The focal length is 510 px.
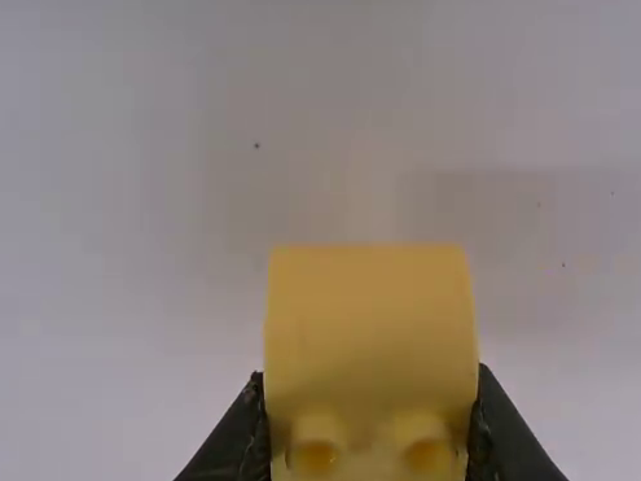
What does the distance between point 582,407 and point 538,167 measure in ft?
0.27

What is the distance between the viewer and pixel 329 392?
0.08 metres

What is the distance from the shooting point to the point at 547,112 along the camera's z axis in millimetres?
103

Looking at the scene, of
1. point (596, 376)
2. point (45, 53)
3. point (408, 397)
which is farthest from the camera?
point (596, 376)

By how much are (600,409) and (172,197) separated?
0.446 feet

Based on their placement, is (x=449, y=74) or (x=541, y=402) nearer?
(x=449, y=74)

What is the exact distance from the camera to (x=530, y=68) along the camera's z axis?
9.9 centimetres

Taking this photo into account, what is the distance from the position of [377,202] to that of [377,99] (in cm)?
2.4

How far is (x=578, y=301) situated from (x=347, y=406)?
0.08 metres

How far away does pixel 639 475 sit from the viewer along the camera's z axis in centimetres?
16.6

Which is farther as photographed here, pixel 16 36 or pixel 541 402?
pixel 541 402

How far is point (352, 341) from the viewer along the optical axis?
7.9 cm

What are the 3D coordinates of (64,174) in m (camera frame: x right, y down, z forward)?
(-0.056, -0.014, 0.111)

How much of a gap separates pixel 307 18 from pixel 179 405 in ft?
0.36

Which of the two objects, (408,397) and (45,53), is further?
(45,53)

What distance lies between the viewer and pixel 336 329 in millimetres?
79

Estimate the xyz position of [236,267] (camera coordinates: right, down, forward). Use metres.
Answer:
(-0.020, 0.006, 0.124)

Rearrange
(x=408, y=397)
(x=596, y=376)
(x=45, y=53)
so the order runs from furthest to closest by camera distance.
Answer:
(x=596, y=376)
(x=45, y=53)
(x=408, y=397)

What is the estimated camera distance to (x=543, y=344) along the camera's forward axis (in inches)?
5.36

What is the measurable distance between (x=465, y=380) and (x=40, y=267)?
10.2cm

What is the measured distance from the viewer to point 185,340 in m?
0.14

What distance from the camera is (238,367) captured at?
140 mm

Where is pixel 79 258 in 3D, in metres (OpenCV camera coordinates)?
(-0.057, 0.004, 0.122)
